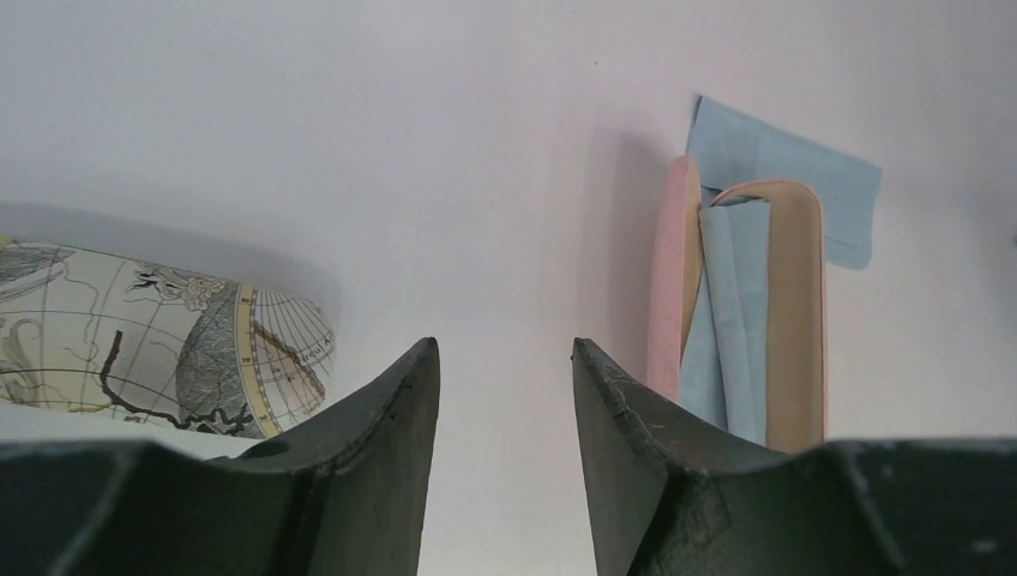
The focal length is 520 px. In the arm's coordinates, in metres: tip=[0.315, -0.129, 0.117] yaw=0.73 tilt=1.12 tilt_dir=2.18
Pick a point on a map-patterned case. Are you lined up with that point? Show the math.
Map-patterned case: at (144, 342)
Going straight down, the gripper lands at: (454, 376)
Error right in the image: about -0.120 m
Error up in the image: about 0.008 m
Image right, in the arm's axes = (cos(yaw), sin(yaw)) = (cos(0.73), sin(0.73)) = (0.745, 0.667)
Image up, in the arm's axes = (-sin(yaw), cos(yaw)) = (-0.667, 0.745)
Move = error right * image right + error up * image up = -0.120 * (0.745, 0.667) + 0.008 * (-0.667, 0.745) = (-0.095, -0.074) m
Target = tip + move = (0.315, -0.129) + (-0.095, -0.074) = (0.220, -0.203) m
Distance to move = sqrt((-0.095)^2 + (-0.074)^2) = 0.120 m
Lined up (within 0.02 m)? 0.120 >= 0.02, so no
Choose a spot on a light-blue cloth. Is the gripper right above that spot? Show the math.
Light-blue cloth: at (732, 312)
Going straight down, the gripper lands at: (454, 376)
Error right in the image: about 0.143 m
Error up in the image: about 0.033 m
Image right, in the arm's axes = (cos(yaw), sin(yaw)) = (cos(0.73), sin(0.73)) = (0.745, 0.667)
Image up, in the arm's axes = (-sin(yaw), cos(yaw)) = (-0.667, 0.745)
Move = error right * image right + error up * image up = 0.143 * (0.745, 0.667) + 0.033 * (-0.667, 0.745) = (0.085, 0.120) m
Target = tip + move = (0.315, -0.129) + (0.085, 0.120) = (0.400, -0.009) m
Distance to move = sqrt(0.085^2 + 0.120^2) = 0.147 m
Lined up (within 0.02 m)? 0.147 >= 0.02, so no
